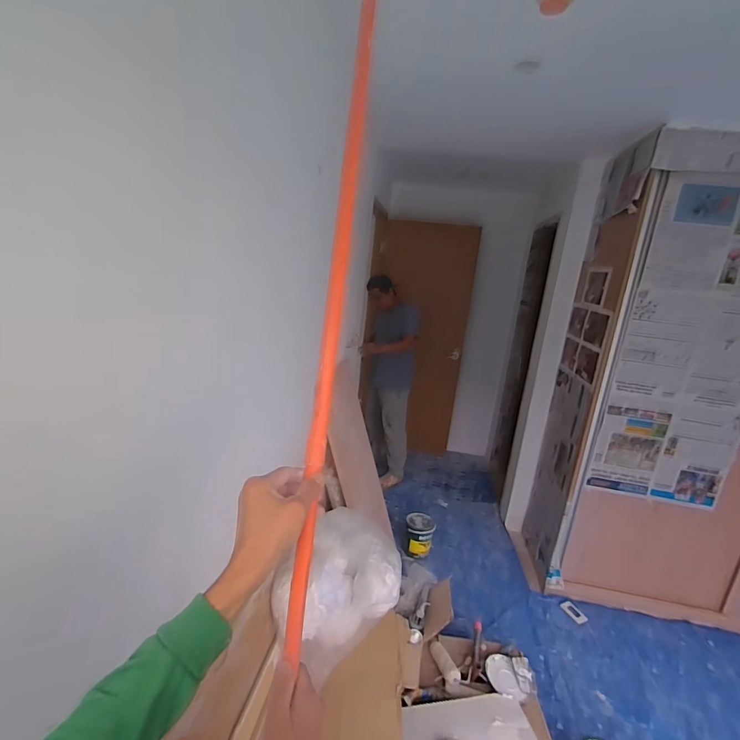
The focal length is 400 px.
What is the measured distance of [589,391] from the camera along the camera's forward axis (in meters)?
2.127

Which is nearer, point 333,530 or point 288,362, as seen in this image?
point 288,362

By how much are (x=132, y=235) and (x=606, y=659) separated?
256.9 centimetres

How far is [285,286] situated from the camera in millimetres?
923

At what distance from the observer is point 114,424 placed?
0.693 m

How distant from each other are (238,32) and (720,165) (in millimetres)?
2067

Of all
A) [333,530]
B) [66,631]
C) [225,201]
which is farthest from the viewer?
[333,530]

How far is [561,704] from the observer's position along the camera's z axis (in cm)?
174.1

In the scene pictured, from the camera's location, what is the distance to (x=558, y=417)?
99.58 inches

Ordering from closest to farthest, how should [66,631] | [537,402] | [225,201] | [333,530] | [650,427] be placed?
[66,631] → [225,201] → [333,530] → [650,427] → [537,402]

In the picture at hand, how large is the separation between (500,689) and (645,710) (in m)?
0.838

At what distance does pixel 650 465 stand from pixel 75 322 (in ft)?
8.369

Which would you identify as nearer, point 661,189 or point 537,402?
point 661,189

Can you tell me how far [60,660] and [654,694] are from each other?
2365 millimetres

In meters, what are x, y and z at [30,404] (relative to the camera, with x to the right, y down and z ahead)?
(-0.469, 0.047, 0.559)

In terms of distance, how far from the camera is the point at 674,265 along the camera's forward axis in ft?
6.237

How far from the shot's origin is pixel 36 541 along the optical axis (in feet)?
1.896

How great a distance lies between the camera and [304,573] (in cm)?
47.8

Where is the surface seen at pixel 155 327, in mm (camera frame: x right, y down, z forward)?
(-392, -78, 740)

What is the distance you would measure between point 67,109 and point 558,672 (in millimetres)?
2546

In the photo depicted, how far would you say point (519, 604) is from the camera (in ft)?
7.424

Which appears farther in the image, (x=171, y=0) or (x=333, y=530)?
(x=333, y=530)

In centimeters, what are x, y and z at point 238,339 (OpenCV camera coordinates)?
(-28.7, -6.7, 88.3)
